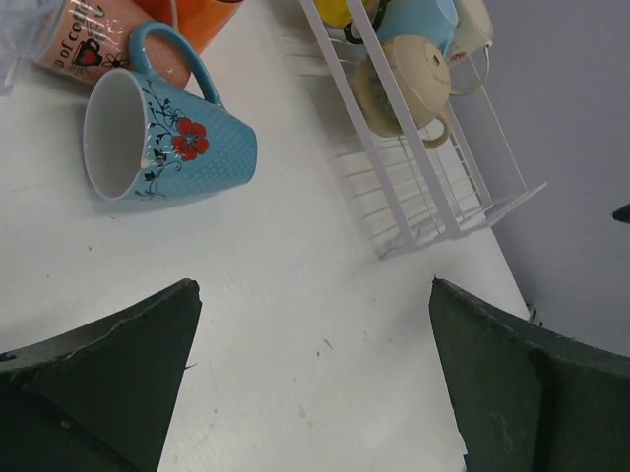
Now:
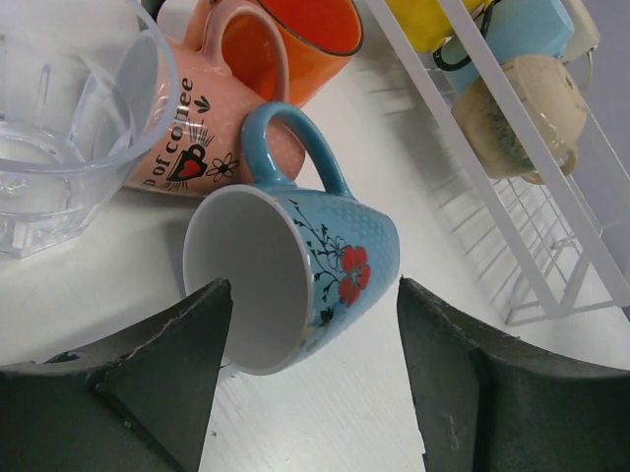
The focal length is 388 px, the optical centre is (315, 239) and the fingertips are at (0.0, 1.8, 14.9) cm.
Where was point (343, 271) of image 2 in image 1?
[177, 131]
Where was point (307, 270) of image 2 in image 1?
[145, 120]
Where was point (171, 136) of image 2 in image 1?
[72, 28]
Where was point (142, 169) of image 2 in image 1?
[51, 50]
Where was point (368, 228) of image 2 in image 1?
[216, 119]
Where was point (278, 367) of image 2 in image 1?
[128, 190]
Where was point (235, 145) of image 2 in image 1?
[125, 47]
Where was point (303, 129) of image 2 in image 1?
[183, 48]
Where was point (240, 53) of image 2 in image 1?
out of view
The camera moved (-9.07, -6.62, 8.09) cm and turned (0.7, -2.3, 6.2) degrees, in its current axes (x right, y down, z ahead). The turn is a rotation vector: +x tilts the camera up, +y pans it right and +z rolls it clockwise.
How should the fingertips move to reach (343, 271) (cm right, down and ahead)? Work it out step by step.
Match in image 1: (177, 131)
Lens distortion: small
Without the rotation = (177, 131) rotated by (-0.7, 2.3, -6.2) degrees = (184, 152)
Shift in x = 184 − 343 = -159 px
Pixels from centre = 184 − 315 = -131 px
Depth = (focal length × move right − pixels from centre × move ahead) ÷ shift = (388 × (-9.07) − (-131) × 8.09) ÷ (-159) = (-3519.16 − (-1059.79)) ÷ (-159) = -2459.37 ÷ (-159) = 15.5 cm
Right of the camera = (x − centre x) × depth ÷ focal length = (343 − 315) × 15.5 ÷ 388 = 1.1 cm
Down from the camera = (y − centre y) × depth ÷ focal length = (271 − 239) × 15.5 ÷ 388 = 1.3 cm
From the fingertips = (right, down, depth) − fingertips = (1.1, 1.3, 15.5) − (0.0, 1.8, 14.9) = (1.1, -0.5, 0.6) cm
Between the fingers? maybe
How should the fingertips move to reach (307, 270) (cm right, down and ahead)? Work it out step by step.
Match in image 1: (145, 120)
Lens distortion: small
Without the rotation = (145, 120) rotated by (-0.7, 2.3, -6.2) degrees = (152, 145)
Shift in x = 152 − 307 = -155 px
Pixels from centre = 152 − 315 = -163 px
Depth = (focal length × move right − pixels from centre × move ahead) ÷ shift = (388 × (-9.07) − (-163) × 8.09) ÷ (-155) = (-3519.16 − (-1318.67)) ÷ (-155) = -2200.49 ÷ (-155) = 14.2 cm
Right of the camera = (x − centre x) × depth ÷ focal length = (307 − 315) × 14.2 ÷ 388 = -0.3 cm
Down from the camera = (y − centre y) × depth ÷ focal length = (270 − 239) × 14.2 ÷ 388 = 1.1 cm
From the fingertips = (right, down, depth) − fingertips = (-0.3, 1.1, 14.2) − (0.0, 1.8, 14.9) = (-0.3, -0.7, -0.7) cm
Between the fingers? yes
